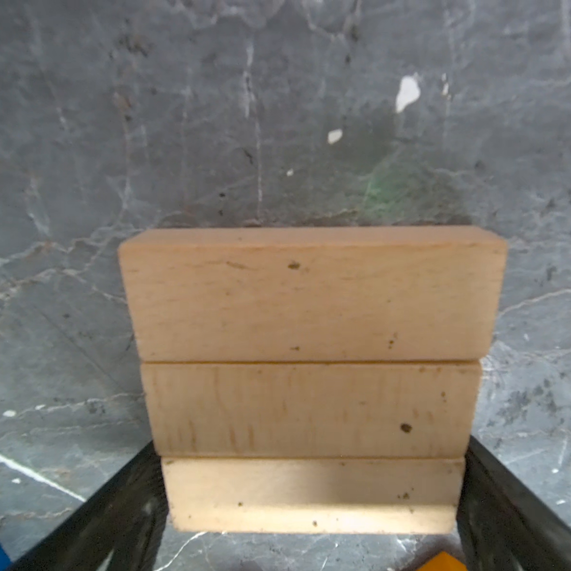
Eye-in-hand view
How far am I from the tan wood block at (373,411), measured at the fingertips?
3.4 cm, roughly.
